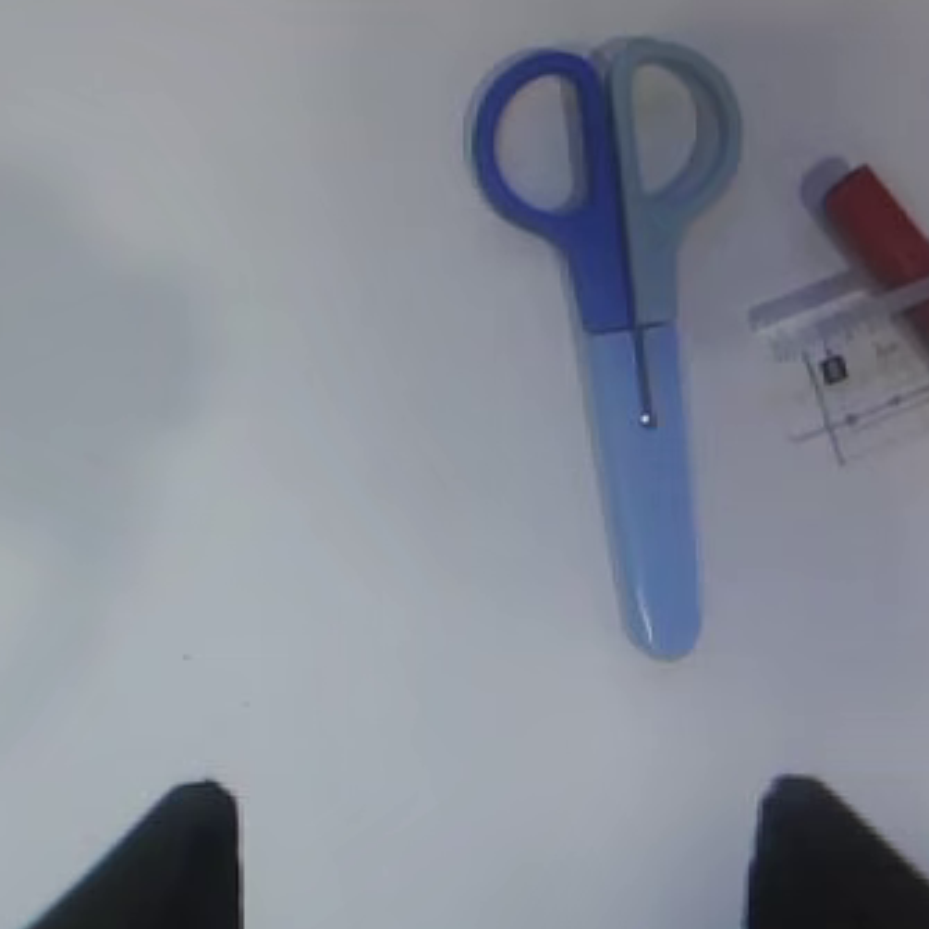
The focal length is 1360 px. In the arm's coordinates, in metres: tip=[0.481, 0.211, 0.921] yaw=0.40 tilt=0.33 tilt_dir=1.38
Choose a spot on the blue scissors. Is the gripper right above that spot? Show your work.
Blue scissors: pixel (625, 311)
Going straight down, the gripper lands at: (340, 601)
Offset right in the picture: about 0.055 m
Offset up in the picture: about 0.058 m
Picture right, in the arm's axes = (cos(yaw), sin(yaw)) = (cos(0.40), sin(0.40)) = (0.921, 0.389)
Picture up, in the arm's axes = (-sin(yaw), cos(yaw)) = (-0.389, 0.921)
Move = offset right * picture right + offset up * picture up = 0.055 * (0.921, 0.389) + 0.058 * (-0.389, 0.921) = (0.028, 0.075) m
New position = tip + move = (0.481, 0.211) + (0.028, 0.075) = (0.509, 0.286) m
Length of the move = sqrt(0.028^2 + 0.075^2) = 0.080 m
Lined up (within 0.02 m)? 0.080 >= 0.02, so no
